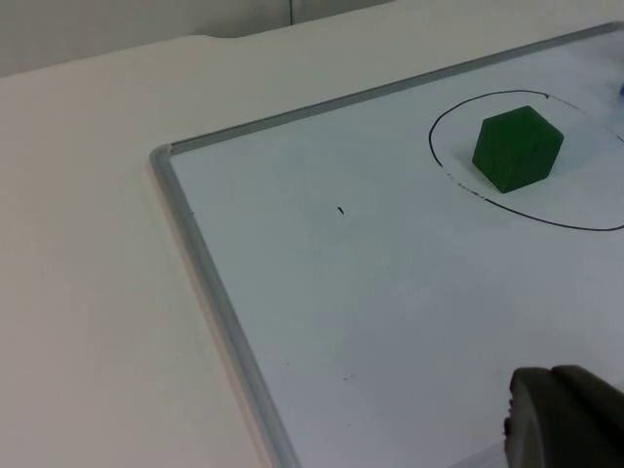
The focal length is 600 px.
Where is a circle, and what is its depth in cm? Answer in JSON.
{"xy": [579, 197], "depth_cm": 53.5}
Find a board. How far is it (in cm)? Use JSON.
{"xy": [382, 288], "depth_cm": 46.8}
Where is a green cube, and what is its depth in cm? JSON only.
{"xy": [519, 143], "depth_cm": 50.3}
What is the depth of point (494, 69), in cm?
67.3
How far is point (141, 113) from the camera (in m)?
0.623
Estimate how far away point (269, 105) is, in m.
0.634
